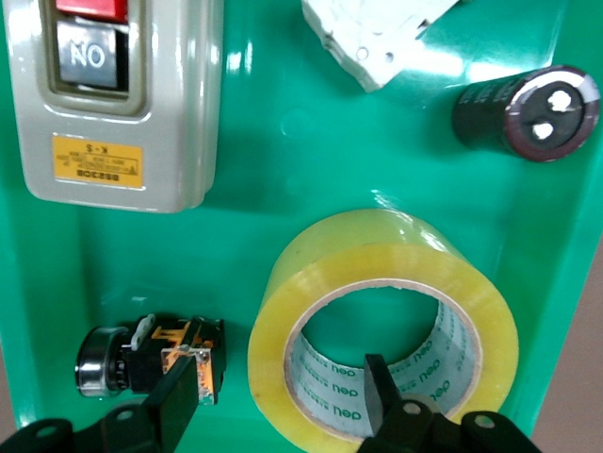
Estimate depth: the green tray at column 265, row 198. Give it in centimeters. Roughly is fine. Spell it out.
=> Eighteen centimetres.
How far does the camera sit from the tape at column 382, row 326? Give it in centimeters. Roughly is fine. Spell it out.
=> Twenty centimetres.
Give the depth of the spot at pixel column 172, row 75 relative to the camera. Give it in centimeters. Roughly is fine. Spell it out.
=> Twelve centimetres.
Kindly provide the distance between the green tray at column 265, row 198 and the tape at column 382, row 326. Give it in centimeters. Roughly is fine. Spell it out.
=> Nine centimetres.
What's the range from the camera to the spot at pixel column 141, row 354? Give it in centimeters. Roughly is fine. Spell it out.
=> Seventeen centimetres.
I want to know how far the spot at pixel column 196, row 333 is from the camera. Give it in centimeters. Roughly is fine. Spell it out.
=> Nineteen centimetres.
How far back from the lens is the spot at pixel column 258, row 57? Give it in centimeters. Roughly is fine. Spell it out.
=> Sixteen centimetres.
What is the Euclidean distance between the spot at pixel column 172, row 75 and the spot at pixel column 196, row 333? Give it in centimeters. Roughly is fine. Spell it out.
=> Twelve centimetres.
